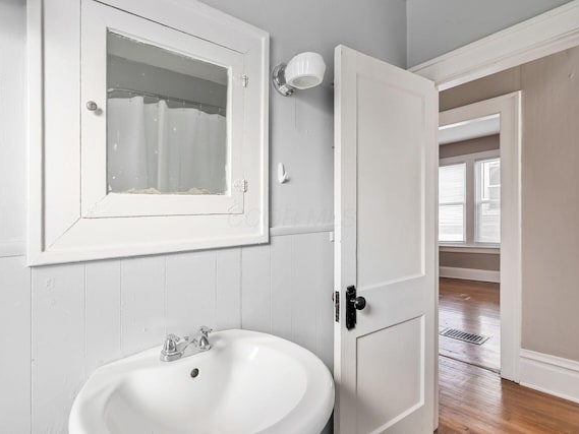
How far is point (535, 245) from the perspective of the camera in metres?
2.26

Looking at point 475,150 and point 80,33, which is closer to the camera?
point 80,33

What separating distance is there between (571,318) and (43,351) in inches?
112

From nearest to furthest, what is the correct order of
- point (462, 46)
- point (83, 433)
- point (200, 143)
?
point (83, 433) → point (200, 143) → point (462, 46)

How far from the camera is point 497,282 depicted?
522 cm

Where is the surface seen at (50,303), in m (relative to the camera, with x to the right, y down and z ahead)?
(-0.61, 0.22, 0.80)

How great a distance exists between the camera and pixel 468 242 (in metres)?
5.55

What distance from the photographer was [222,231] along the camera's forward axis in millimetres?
1091

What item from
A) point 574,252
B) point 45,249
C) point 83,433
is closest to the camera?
point 83,433

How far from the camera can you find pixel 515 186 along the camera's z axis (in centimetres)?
235

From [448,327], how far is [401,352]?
218cm

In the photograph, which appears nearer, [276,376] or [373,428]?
[276,376]

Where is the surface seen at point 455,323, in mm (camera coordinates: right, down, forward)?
(1828, 1178, 3460)

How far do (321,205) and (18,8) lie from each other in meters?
1.11

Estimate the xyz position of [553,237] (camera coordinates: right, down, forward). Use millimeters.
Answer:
(1832, 141, 2179)

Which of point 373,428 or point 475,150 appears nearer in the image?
point 373,428

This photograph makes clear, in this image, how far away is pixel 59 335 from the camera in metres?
0.81

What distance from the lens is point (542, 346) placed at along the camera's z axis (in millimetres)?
2208

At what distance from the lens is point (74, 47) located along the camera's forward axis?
32.4 inches

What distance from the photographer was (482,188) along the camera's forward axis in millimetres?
5336

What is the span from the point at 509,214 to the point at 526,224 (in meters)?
0.13

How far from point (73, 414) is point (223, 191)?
0.70m

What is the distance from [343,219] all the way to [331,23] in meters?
0.91
